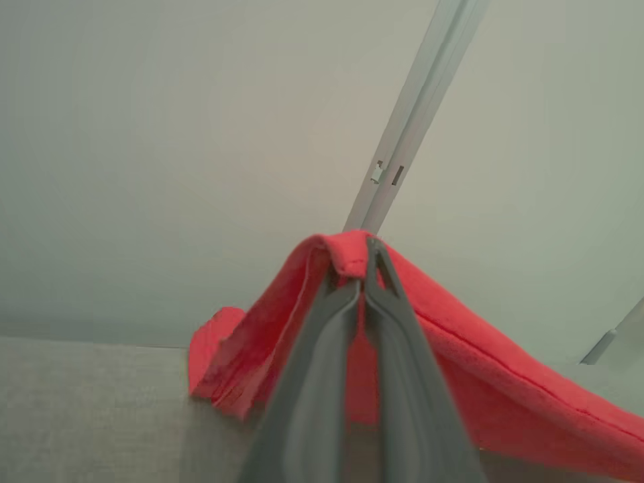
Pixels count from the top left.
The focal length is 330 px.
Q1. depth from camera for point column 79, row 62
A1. approx. 36.7 centimeters

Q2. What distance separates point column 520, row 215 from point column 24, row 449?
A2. approx. 73.2 centimeters

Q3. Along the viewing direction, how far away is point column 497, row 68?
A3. approx. 46.7 centimeters

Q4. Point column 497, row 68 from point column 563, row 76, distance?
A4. approx. 13.3 centimeters

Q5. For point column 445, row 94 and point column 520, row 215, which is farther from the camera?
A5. point column 520, row 215

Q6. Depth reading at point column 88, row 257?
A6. approx. 48.4 centimeters

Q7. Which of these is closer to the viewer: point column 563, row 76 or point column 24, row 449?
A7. point column 24, row 449

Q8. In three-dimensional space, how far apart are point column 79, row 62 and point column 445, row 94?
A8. approx. 46.8 centimeters

